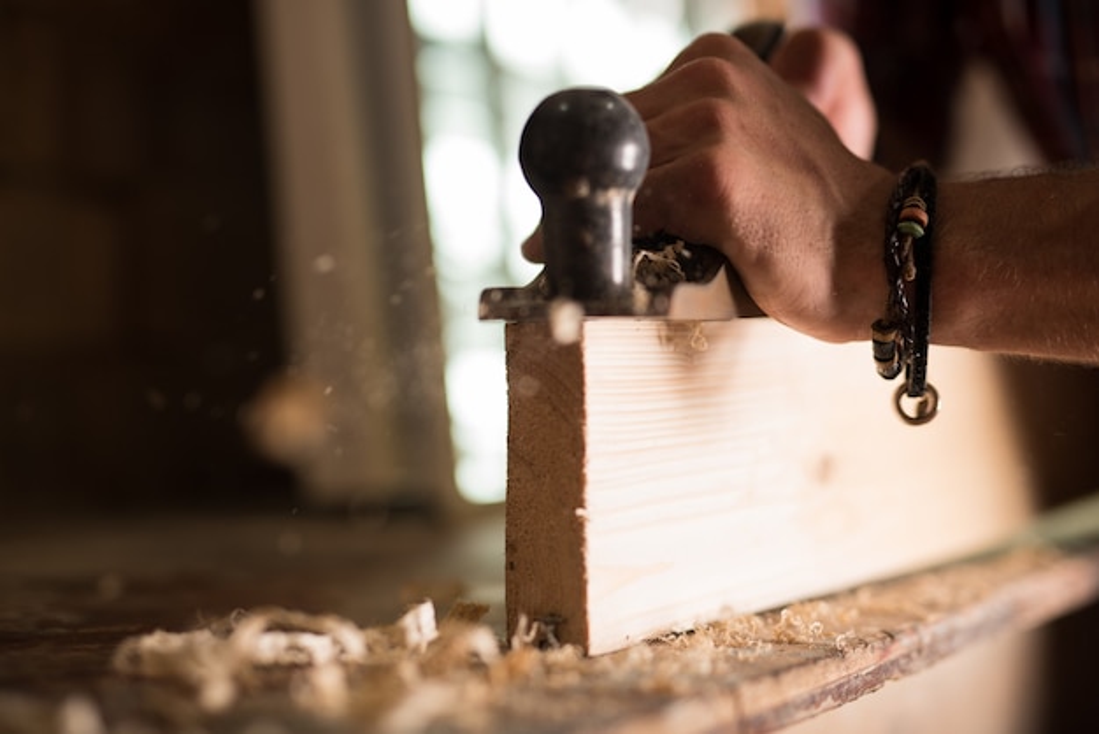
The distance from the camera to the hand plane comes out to 67 cm.
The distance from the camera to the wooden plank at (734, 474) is 77 cm.
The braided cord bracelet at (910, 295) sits 77 cm from the camera.
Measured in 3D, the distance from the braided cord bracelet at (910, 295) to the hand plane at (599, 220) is 17 cm.
